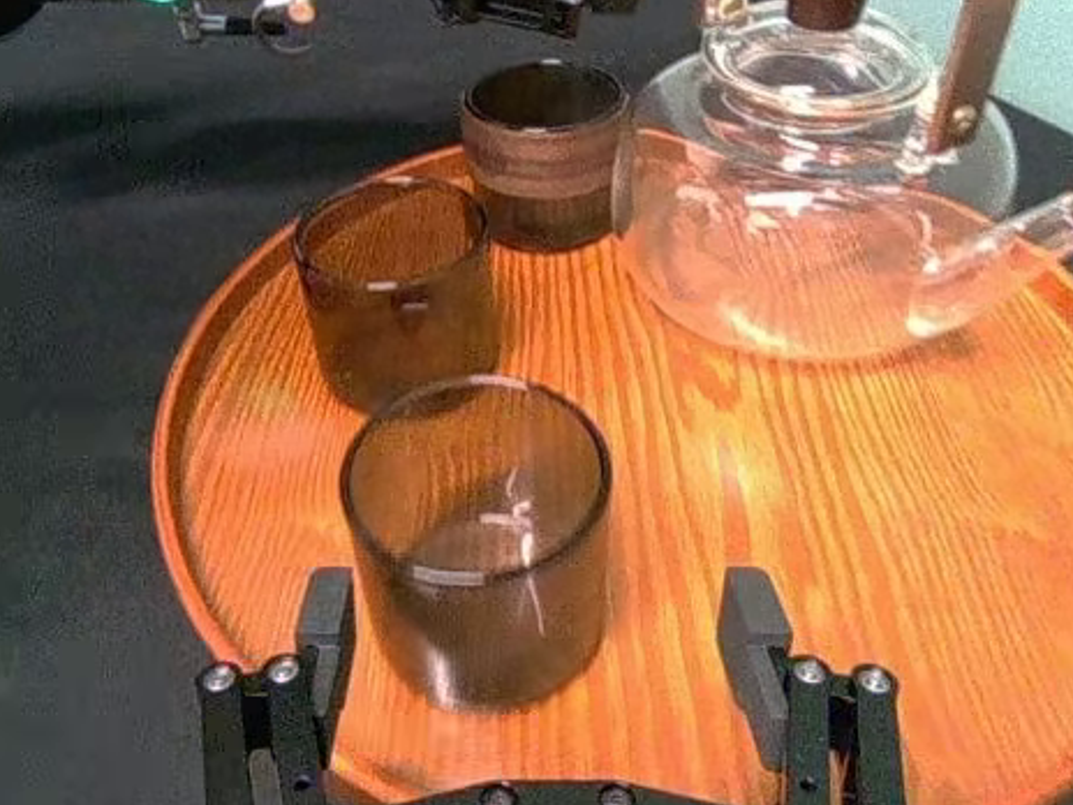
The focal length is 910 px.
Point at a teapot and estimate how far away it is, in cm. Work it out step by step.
Location: (796, 163)
Endpoints: (636, 107), (1012, 12)
Span in pixels = √((1012 − 636)² + (107 − 12)²) = 388 px
Real span ≈ 13.2 cm
Depth = focal length × real span ÷ span in pixels = 910 × 13.2 ÷ 388 = 31.0 cm
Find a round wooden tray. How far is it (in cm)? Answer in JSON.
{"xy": [972, 514], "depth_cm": 27.1}
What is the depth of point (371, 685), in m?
0.240
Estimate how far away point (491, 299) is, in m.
0.320
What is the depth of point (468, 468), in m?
0.266
